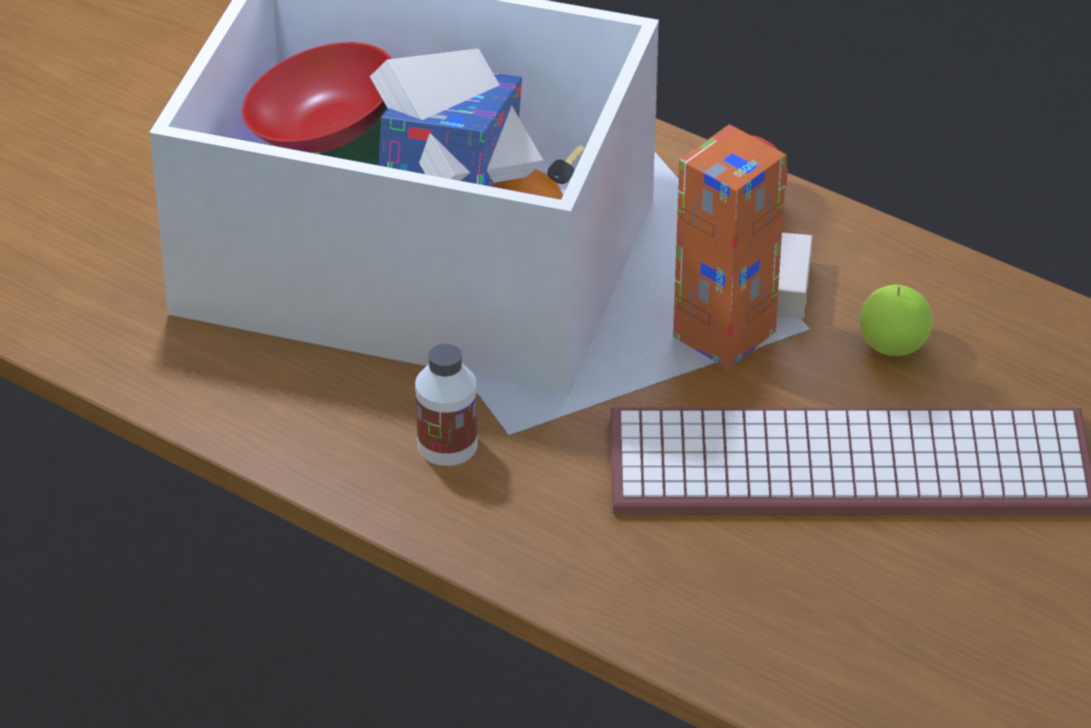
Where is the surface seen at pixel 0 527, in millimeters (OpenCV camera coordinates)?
(-684, 205, 4151)

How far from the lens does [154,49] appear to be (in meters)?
3.485

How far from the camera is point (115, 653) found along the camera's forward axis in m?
3.990

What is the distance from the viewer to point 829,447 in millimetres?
3008

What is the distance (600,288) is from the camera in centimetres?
312.6

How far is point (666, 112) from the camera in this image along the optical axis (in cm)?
478.9

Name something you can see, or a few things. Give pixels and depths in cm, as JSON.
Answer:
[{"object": "box", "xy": [729, 245], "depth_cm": 301.0}, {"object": "bowl", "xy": [317, 98], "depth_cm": 317.9}]

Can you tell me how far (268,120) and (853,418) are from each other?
24.65 inches

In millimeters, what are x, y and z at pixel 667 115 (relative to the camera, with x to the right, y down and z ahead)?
(177, -359, 4784)

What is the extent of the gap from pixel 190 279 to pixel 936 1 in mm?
2139

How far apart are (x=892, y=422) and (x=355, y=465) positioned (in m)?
0.493

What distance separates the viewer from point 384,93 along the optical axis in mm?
3069

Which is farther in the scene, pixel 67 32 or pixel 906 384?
pixel 67 32

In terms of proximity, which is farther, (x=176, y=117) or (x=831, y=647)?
(x=176, y=117)

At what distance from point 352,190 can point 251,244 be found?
13.5cm

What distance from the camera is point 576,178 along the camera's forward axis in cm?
296.9

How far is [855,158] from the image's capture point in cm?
470.9
